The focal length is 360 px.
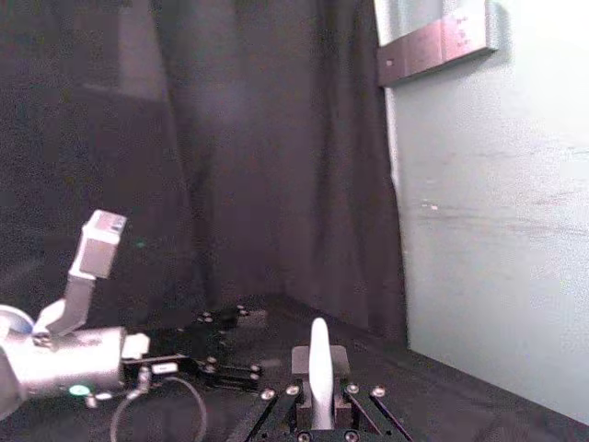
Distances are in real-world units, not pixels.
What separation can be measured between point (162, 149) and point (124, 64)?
0.173 metres

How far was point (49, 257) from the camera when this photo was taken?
69.4 cm

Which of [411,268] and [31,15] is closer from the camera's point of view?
[31,15]

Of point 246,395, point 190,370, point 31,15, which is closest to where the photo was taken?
point 190,370

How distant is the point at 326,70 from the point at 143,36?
39.5 centimetres

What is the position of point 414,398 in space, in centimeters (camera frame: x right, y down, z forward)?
(14.5, 21.2, 43.2)

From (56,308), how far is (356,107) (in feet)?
2.396

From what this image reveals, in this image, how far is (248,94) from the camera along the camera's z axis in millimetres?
801

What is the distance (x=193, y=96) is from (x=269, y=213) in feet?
0.994

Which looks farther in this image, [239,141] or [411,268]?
[411,268]

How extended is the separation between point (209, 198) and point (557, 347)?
731 mm

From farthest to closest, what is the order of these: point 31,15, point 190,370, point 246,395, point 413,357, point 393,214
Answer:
point 393,214
point 31,15
point 413,357
point 246,395
point 190,370

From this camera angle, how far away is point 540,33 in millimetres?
594

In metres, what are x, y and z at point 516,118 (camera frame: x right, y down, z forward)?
(0.399, -0.186, 0.644)

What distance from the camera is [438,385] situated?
1.477 ft

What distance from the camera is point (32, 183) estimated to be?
669 millimetres

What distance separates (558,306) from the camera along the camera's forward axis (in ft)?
2.078

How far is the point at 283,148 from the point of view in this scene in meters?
0.842

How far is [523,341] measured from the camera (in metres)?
0.691

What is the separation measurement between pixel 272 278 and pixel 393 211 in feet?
1.094

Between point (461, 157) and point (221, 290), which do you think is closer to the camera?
point (461, 157)

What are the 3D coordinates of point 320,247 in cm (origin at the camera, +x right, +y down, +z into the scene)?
(6.5, 6.2, 88.9)

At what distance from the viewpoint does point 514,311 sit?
697 millimetres
